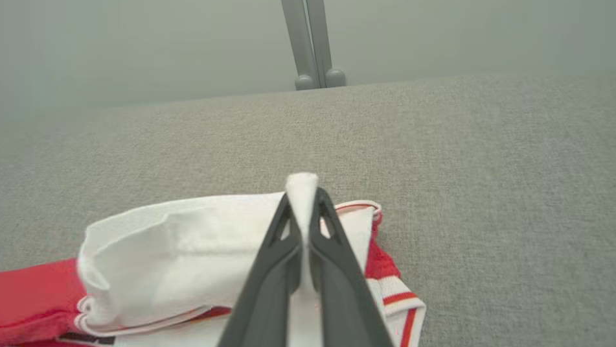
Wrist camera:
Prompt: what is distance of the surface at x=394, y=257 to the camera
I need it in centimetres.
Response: 18.4 cm

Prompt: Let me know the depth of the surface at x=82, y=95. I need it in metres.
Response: 0.723 m

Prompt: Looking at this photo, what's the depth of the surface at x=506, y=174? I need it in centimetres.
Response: 21.5 cm

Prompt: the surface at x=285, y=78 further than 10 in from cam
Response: yes

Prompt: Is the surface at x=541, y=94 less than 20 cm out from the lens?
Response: no

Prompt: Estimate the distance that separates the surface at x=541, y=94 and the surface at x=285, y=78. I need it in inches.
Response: 17.8 in

